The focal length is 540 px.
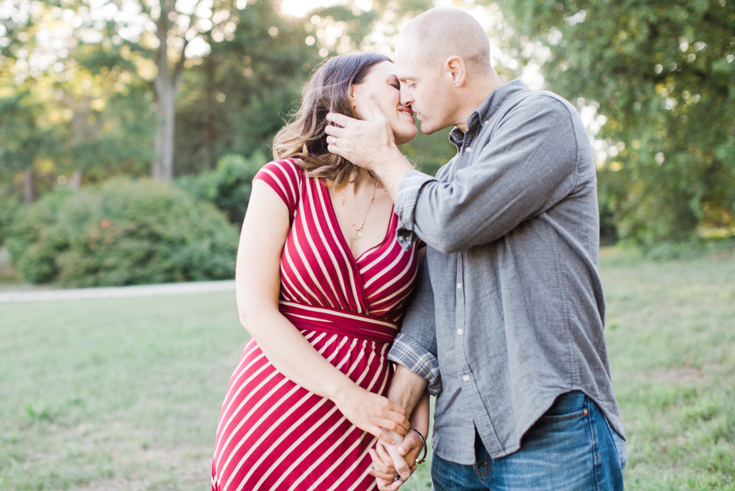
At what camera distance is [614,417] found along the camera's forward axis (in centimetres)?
157

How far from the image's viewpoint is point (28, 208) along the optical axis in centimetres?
1819

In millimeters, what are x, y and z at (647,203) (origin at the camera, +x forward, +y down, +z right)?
(14727, -1148, 7701)

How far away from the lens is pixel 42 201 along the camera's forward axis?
17969 millimetres

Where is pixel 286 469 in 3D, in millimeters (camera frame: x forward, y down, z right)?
(1793, 749, -271)

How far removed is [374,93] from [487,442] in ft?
4.25

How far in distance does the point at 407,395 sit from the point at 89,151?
22662mm

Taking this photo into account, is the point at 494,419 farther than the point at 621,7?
No

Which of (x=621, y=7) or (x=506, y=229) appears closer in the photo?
(x=506, y=229)

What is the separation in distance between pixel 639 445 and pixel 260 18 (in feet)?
75.3

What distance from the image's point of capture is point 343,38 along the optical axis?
25.0 metres

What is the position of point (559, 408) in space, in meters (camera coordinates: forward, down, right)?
(1.52, 0.46, 0.54)

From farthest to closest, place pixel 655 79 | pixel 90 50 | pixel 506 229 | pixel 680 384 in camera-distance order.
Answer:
pixel 90 50, pixel 655 79, pixel 680 384, pixel 506 229

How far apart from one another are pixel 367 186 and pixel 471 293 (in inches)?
27.6

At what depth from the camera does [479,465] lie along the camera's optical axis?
167 cm

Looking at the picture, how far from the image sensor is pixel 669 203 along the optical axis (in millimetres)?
14281

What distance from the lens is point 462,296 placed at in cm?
167

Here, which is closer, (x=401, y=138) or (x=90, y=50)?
(x=401, y=138)

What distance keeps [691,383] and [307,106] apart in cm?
404

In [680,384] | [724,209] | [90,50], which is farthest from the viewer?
[90,50]

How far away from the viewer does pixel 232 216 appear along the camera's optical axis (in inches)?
842

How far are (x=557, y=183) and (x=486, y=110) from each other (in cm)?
41

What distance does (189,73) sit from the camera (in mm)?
25500
